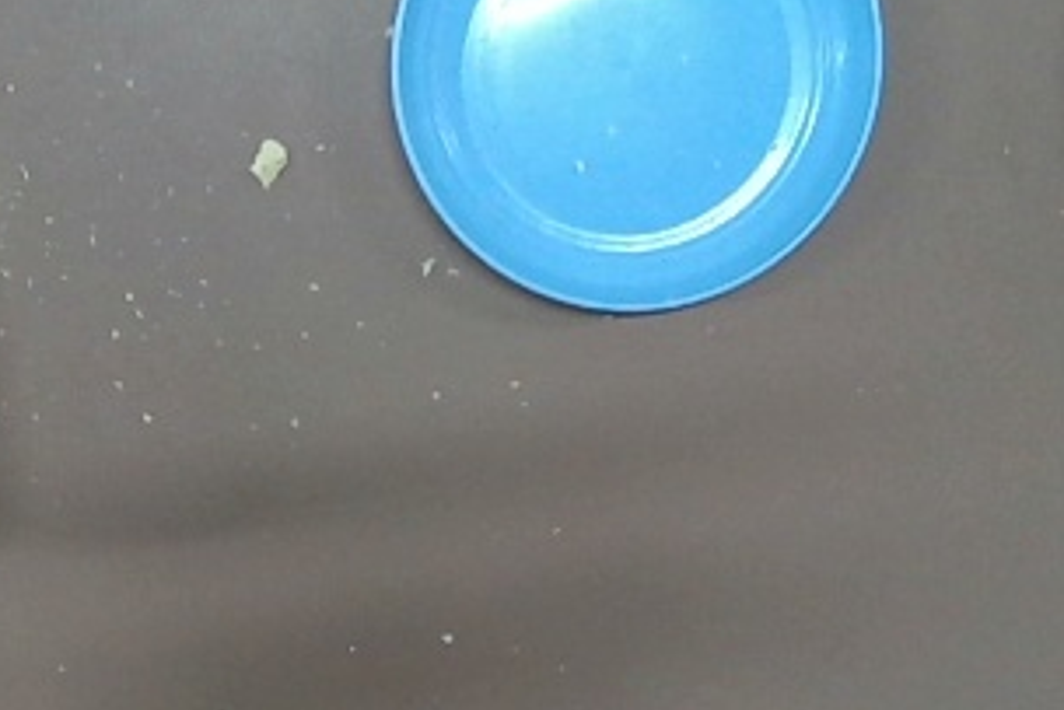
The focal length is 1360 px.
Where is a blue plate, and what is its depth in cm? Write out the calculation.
Position in the image: (638, 33)
Edge pixels: (393, 61), (880, 61)
Size in pixels = 880 - 393 = 487 px
Actual size: about 19.8 cm
Depth = focal length * actual size / size in pixels = 1360 * 19.8 / 487 = 55.3 cm
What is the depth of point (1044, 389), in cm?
59.2
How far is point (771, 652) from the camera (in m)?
0.614
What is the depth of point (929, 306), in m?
0.587
